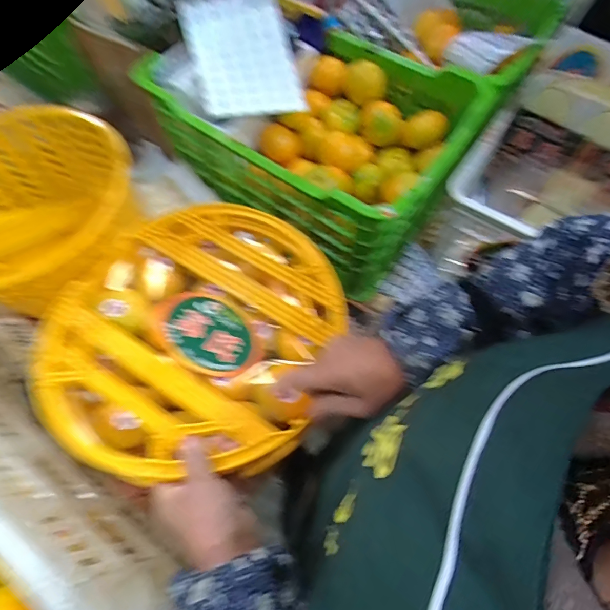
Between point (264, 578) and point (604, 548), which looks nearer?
point (604, 548)

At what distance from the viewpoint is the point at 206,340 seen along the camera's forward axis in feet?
1.499

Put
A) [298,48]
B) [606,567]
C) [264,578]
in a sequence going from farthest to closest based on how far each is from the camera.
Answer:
[298,48] > [264,578] > [606,567]

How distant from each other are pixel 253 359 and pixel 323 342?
8.6 cm

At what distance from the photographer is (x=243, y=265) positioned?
0.482m

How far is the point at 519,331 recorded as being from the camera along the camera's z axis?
0.319 m

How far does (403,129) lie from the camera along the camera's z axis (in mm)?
670

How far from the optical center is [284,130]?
0.660 m

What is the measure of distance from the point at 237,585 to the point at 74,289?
38.7 cm

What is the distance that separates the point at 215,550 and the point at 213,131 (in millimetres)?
541

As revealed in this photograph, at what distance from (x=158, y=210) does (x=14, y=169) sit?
269 mm

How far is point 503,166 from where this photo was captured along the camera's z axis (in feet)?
2.521

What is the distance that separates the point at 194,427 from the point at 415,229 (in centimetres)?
57.6

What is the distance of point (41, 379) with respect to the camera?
0.383m

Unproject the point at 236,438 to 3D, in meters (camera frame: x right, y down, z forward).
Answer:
(-0.065, 0.125, 0.361)

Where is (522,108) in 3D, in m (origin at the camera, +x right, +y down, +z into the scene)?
(0.378, -0.341, 0.666)

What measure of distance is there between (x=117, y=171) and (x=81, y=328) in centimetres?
29.1

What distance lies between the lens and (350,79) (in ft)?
2.178

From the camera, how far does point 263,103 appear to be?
61.0 centimetres

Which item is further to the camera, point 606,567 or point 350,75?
point 350,75

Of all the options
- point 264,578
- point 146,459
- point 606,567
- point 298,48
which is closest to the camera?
point 606,567

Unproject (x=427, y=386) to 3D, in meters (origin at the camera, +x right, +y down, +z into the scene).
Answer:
(0.089, 0.059, 0.278)

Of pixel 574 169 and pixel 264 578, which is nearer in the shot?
pixel 264 578
